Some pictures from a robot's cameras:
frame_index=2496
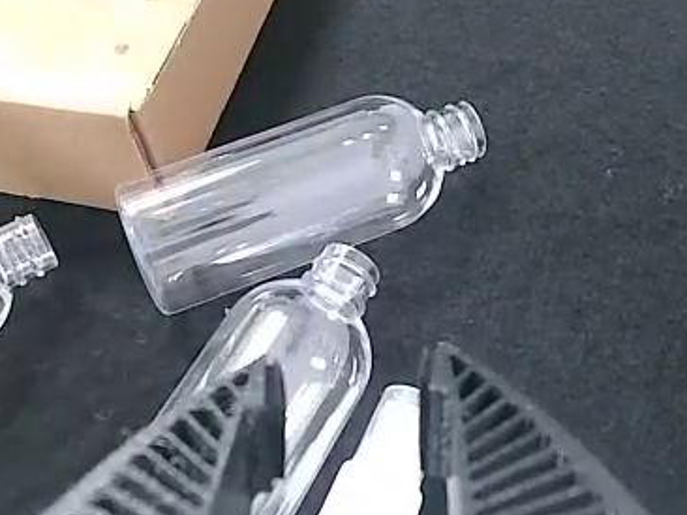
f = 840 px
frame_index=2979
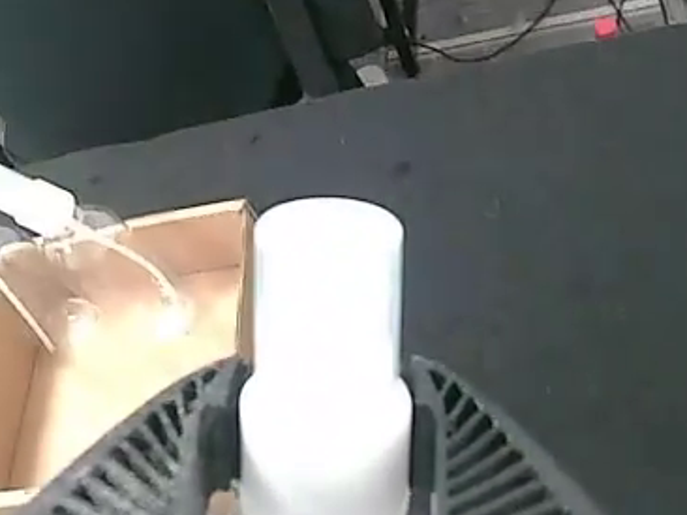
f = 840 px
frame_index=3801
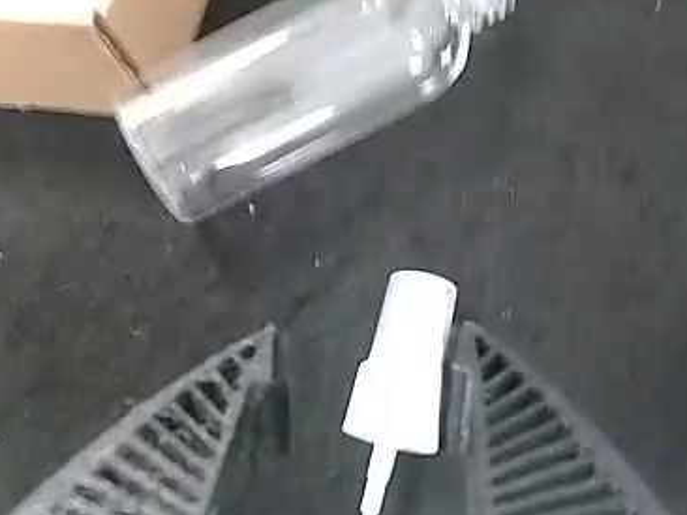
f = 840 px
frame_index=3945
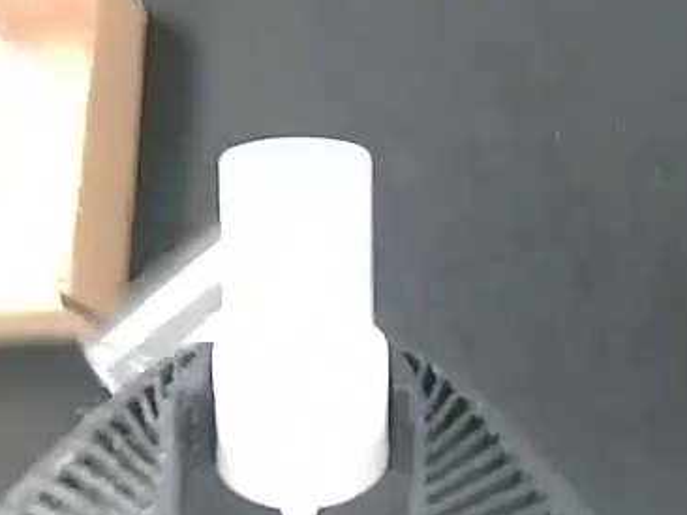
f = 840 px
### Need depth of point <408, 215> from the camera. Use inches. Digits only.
13.3

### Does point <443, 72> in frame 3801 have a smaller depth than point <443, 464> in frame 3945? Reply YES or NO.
NO

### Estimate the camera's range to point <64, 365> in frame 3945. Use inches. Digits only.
13.9

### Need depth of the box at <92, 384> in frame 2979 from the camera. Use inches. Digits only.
18.6

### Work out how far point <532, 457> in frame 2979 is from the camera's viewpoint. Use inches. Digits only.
4.2

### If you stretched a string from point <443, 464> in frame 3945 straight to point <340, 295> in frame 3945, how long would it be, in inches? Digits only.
1.1

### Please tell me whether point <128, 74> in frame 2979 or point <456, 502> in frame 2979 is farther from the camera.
point <128, 74> in frame 2979

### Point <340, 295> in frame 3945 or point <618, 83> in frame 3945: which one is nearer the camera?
point <340, 295> in frame 3945

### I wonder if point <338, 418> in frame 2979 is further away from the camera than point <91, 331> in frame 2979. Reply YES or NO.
NO

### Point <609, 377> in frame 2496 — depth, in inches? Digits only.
9.2

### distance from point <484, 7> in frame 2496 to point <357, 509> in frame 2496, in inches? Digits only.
7.6

